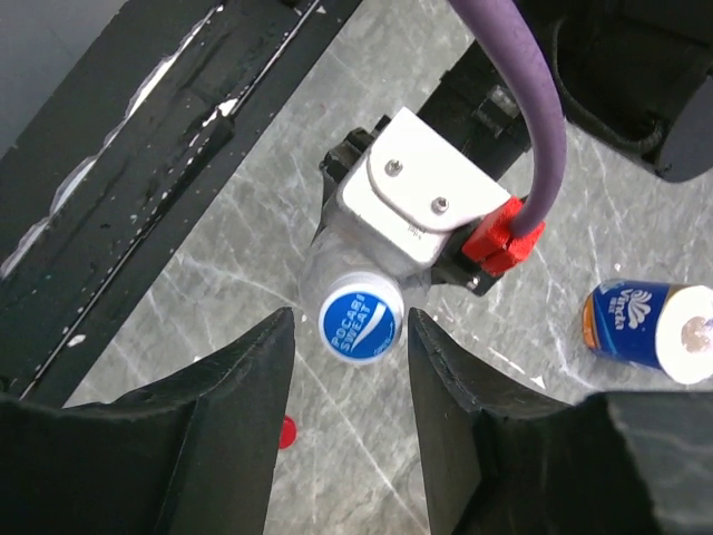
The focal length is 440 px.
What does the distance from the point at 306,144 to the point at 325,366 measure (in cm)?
22.1

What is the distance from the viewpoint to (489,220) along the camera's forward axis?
13.9 centimetres

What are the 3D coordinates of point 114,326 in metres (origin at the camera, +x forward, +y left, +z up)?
(0.386, 0.223, -0.054)

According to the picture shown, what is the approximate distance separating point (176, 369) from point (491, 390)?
1.259ft

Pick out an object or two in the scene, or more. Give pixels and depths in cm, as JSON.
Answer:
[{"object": "blue cap", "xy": [360, 321], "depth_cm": 14.9}]

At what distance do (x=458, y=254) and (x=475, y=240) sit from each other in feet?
0.049

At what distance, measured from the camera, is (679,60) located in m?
0.143

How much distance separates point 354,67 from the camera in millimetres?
435

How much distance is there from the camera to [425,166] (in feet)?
0.484

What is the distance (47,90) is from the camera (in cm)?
35.7

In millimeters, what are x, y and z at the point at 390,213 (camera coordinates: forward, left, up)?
(146, -9, 17)

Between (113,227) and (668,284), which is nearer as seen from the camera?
(113,227)

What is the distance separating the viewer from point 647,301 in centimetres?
46.3

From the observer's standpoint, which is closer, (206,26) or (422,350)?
(422,350)

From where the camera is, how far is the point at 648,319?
0.451m

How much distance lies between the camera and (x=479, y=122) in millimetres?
202

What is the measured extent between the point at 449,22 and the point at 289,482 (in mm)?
505

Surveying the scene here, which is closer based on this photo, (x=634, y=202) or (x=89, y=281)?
(x=89, y=281)
